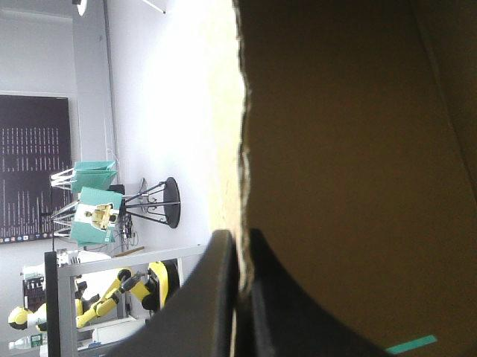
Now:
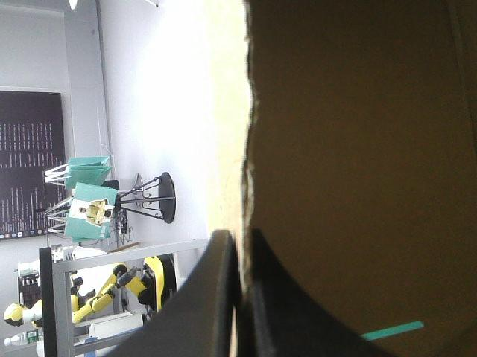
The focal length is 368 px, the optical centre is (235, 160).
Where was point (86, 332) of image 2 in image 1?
[90, 337]
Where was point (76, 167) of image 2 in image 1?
[82, 172]
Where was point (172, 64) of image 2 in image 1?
[178, 70]
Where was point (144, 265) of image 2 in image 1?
[149, 270]
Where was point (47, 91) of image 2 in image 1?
[54, 96]
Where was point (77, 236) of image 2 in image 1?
[82, 241]
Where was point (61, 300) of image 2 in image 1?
[65, 304]
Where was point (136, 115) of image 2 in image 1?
[142, 120]
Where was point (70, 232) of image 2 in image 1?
[75, 236]
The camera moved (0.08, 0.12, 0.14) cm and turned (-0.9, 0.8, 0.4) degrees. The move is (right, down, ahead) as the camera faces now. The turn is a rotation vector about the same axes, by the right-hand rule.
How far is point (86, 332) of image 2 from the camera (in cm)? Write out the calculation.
Same point in image 1: (90, 337)
Lens distortion: small
Without the rotation = (90, 337) rotated by (0.9, -0.8, -0.4) degrees = (86, 332)
Parallax in x = 86 - 86 = 0 px, too small to triangulate
Depth by eye: about 469.5 cm
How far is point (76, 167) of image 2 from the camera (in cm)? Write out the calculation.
Same point in image 1: (82, 172)
Lens distortion: small
Without the rotation = (82, 172) rotated by (0.9, -0.8, -0.4) degrees = (76, 167)
Parallax in x = 76 - 76 = 0 px, too small to triangulate
Depth by eye: about 343.6 cm
